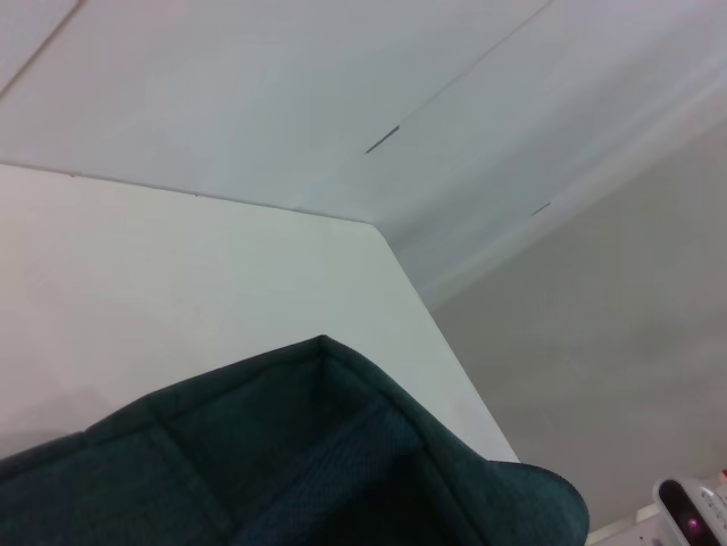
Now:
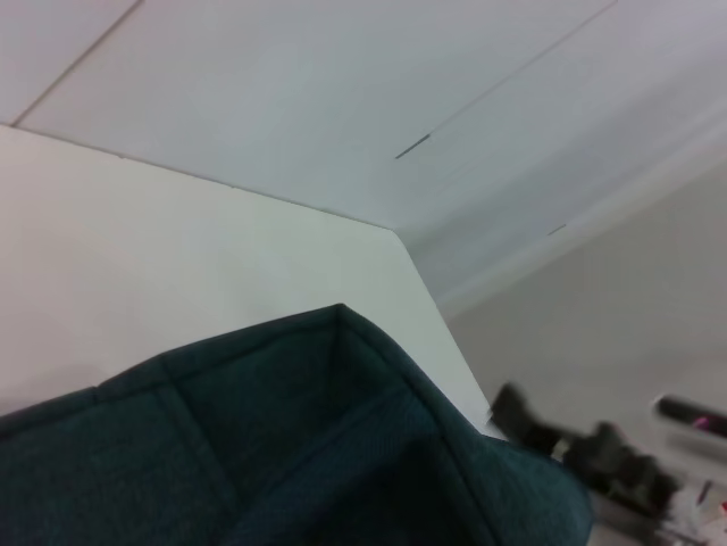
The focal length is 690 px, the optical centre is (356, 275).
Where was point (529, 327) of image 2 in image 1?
[517, 308]
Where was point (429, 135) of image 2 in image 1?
[399, 128]
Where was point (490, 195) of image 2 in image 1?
[467, 181]
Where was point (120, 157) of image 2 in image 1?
[73, 174]
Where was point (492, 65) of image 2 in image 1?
[457, 52]
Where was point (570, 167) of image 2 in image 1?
[547, 148]
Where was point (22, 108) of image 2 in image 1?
out of view
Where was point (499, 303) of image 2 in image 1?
[485, 286]
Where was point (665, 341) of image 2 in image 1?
[653, 315]
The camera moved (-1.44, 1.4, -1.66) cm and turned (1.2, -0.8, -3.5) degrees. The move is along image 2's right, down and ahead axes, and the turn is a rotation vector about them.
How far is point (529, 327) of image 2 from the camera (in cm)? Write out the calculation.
Same point in image 1: (517, 308)
Lens distortion: small
Without the rotation = (517, 308) rotated by (-1.2, 0.8, 3.5) degrees = (525, 333)
Parallax in y = 333 - 327 = 6 px, too small to triangulate
Estimated depth ≈ 159.5 cm
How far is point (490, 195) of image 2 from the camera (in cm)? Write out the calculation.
Same point in image 1: (467, 181)
Lens distortion: small
Without the rotation = (467, 181) rotated by (-1.2, 0.8, 3.5) degrees = (482, 203)
Parallax in x = 482 - 490 = -8 px, too small to triangulate
Estimated depth ≈ 97.9 cm
